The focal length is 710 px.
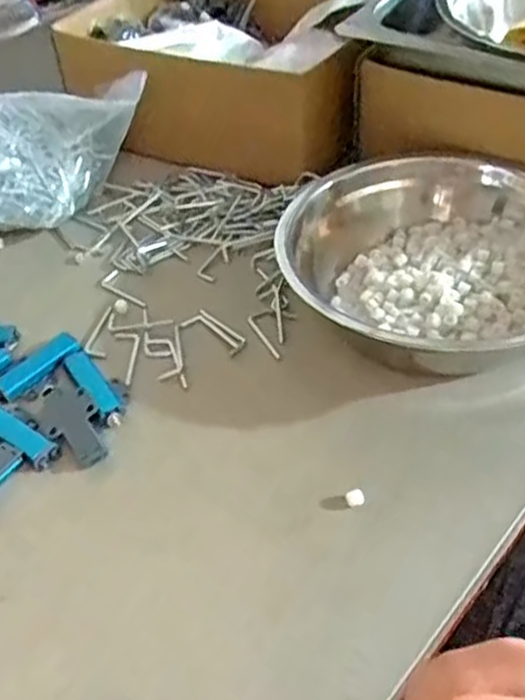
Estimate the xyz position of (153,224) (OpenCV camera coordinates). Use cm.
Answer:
(-10.9, -12.4, 70.9)

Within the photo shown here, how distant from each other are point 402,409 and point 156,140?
0.451 m

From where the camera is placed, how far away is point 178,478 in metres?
0.463

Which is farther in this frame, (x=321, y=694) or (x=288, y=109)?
(x=288, y=109)

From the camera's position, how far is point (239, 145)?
0.741 meters

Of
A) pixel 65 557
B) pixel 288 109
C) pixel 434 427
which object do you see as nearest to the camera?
pixel 65 557

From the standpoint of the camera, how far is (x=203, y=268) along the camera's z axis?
656 millimetres

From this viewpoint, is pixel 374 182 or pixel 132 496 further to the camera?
pixel 374 182

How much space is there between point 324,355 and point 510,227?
0.195 m

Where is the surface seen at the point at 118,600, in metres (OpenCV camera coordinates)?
(-0.087, 0.151, 0.416)

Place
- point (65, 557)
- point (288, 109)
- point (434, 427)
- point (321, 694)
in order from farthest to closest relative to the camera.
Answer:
point (288, 109) > point (434, 427) > point (65, 557) > point (321, 694)

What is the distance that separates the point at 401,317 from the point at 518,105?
0.676 ft

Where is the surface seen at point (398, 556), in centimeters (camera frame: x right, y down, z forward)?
(8.7, 13.2, 44.8)

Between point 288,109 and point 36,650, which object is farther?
point 288,109

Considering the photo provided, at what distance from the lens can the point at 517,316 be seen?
0.542m

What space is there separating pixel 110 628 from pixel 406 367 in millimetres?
283

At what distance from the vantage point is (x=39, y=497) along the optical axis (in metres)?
0.475

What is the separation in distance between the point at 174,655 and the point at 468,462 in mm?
234

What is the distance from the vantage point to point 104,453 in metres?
0.497

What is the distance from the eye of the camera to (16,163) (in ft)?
2.197

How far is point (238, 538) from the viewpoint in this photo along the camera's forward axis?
0.440 metres

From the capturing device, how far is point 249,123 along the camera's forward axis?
711mm

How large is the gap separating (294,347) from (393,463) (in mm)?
140
